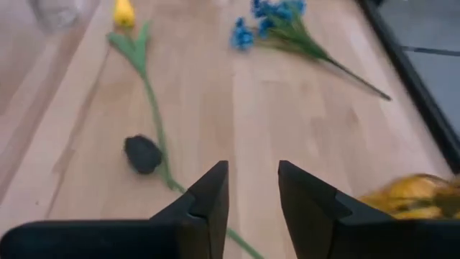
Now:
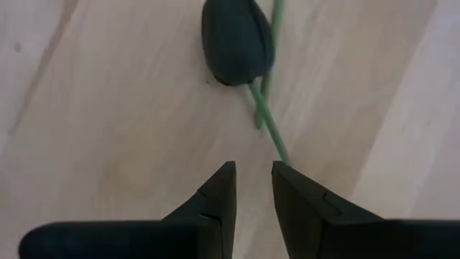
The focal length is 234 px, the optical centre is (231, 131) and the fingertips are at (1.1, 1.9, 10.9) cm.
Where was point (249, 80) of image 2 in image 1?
[154, 168]
